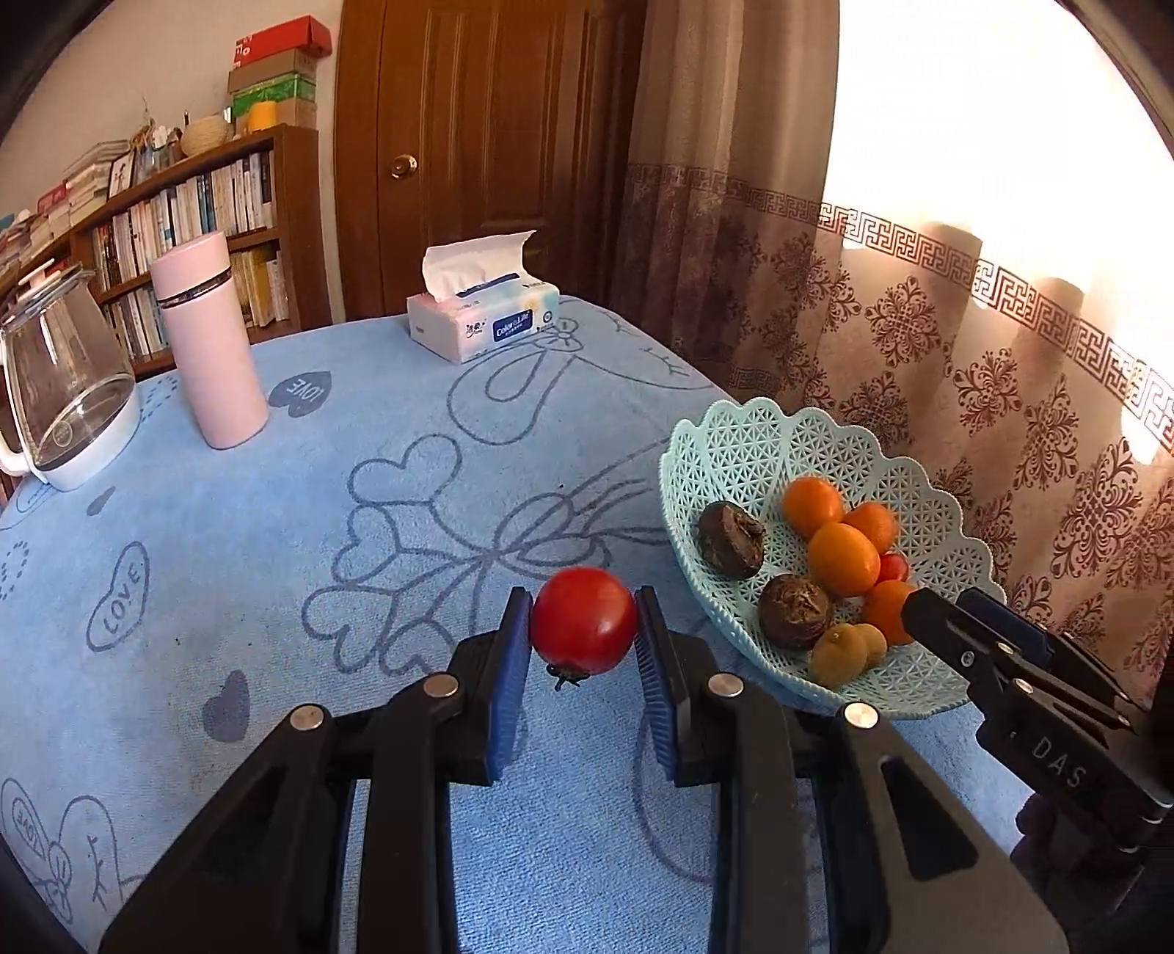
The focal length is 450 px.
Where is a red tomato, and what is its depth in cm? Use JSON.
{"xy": [585, 614], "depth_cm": 10.6}
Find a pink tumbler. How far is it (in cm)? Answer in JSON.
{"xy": [230, 419], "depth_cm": 26.1}
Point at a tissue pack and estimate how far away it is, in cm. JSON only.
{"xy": [483, 303], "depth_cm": 36.9}
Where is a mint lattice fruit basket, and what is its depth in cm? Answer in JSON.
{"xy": [743, 452], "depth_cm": 26.7}
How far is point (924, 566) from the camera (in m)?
0.218
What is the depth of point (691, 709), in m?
0.074
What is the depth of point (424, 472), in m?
0.267
